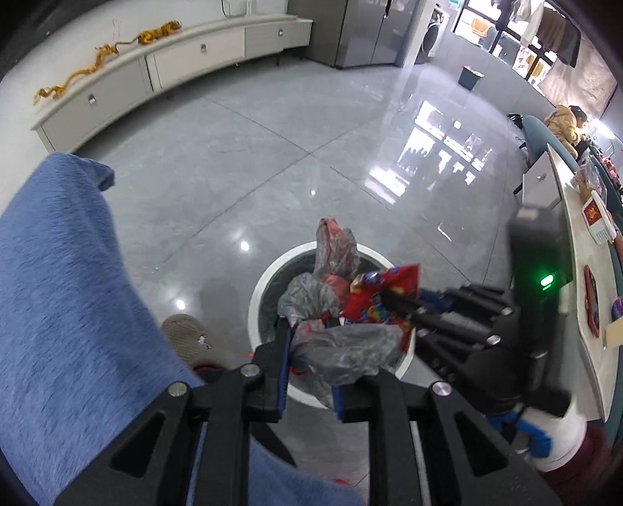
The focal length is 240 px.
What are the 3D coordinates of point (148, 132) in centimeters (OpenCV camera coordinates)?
(-76.3, -62.2, 82.8)

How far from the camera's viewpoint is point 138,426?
0.048 metres

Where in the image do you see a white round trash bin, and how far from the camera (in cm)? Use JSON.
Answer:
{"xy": [258, 286], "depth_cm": 31.9}

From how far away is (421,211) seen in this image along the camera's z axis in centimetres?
76.6

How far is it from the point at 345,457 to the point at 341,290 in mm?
533

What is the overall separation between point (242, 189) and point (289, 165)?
192mm

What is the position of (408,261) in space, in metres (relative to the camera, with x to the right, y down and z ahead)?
(0.297, -0.002, 0.670)

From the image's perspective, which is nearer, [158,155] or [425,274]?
[425,274]

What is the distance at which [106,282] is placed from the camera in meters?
0.131

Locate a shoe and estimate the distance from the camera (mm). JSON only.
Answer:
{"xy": [187, 338], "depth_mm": 459}

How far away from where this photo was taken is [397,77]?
145.5cm

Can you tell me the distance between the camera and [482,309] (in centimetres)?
14.3

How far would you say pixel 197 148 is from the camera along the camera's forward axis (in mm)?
787

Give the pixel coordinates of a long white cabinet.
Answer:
(163, 65)

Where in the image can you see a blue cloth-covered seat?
(65,292)

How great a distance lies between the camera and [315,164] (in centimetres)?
79.6

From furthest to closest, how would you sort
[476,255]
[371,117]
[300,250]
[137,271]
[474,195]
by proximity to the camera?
[371,117]
[474,195]
[476,255]
[137,271]
[300,250]

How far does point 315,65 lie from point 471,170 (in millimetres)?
1299

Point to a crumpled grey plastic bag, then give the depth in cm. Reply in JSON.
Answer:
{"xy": [343, 350], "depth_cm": 8.7}

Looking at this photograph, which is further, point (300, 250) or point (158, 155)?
point (158, 155)

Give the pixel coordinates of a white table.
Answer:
[584,311]

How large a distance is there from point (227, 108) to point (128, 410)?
1.216 m

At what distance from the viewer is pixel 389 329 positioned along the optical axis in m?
0.095
